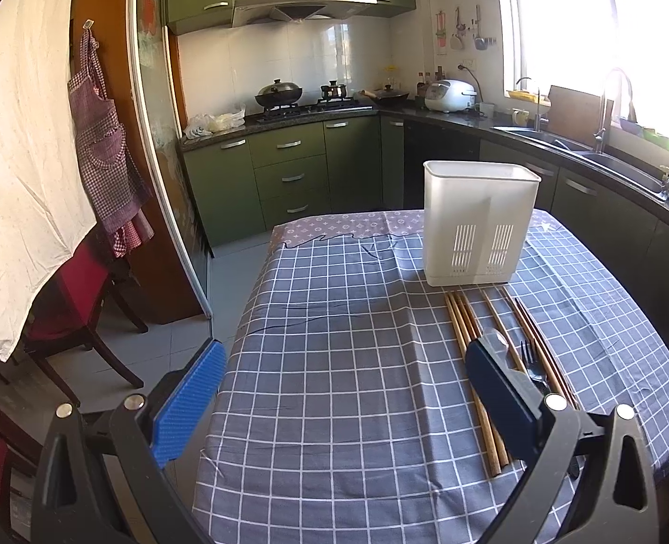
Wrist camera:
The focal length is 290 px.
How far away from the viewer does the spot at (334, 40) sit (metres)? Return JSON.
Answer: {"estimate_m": 1.731}
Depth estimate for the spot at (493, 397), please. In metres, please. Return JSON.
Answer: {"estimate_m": 0.078}
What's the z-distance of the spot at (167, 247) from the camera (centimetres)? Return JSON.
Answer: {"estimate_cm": 114.2}
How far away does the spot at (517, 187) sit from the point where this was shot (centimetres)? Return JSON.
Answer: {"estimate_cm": 27.3}
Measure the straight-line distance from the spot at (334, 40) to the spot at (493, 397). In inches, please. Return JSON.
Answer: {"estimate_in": 97.8}
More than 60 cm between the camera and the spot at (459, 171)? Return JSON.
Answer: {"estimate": false}
